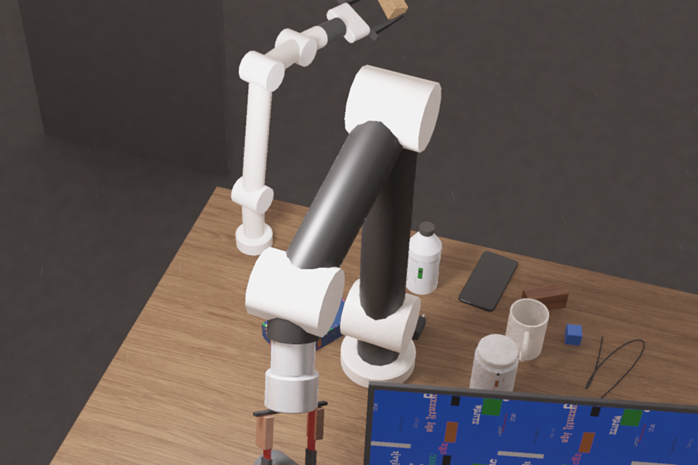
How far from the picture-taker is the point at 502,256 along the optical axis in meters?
2.322

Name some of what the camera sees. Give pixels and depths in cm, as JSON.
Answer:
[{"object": "phone", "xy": [488, 281], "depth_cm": 226.8}, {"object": "block", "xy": [548, 296], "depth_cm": 219.6}]

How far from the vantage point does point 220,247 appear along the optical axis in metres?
2.331

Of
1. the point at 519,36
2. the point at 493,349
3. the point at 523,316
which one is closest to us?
the point at 493,349

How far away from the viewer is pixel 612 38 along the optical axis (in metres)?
4.270

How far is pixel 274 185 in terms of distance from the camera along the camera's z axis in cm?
358.4

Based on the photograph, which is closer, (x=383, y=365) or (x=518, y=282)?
(x=383, y=365)

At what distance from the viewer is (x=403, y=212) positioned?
70.96 inches

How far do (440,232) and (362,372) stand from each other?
144.0 centimetres

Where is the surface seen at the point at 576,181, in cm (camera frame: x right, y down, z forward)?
(74.5, -16.8, 364.2)

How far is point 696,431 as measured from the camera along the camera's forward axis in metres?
1.514

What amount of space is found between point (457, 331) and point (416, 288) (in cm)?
12.8

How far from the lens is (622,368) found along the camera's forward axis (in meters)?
2.121

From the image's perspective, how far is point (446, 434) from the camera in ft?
5.116

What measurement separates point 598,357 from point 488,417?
2.211 ft

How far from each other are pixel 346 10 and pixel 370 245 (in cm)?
68.0

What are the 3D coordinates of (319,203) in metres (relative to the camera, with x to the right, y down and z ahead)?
(-0.044, -0.044, 1.660)

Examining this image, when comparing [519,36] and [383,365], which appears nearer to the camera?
[383,365]
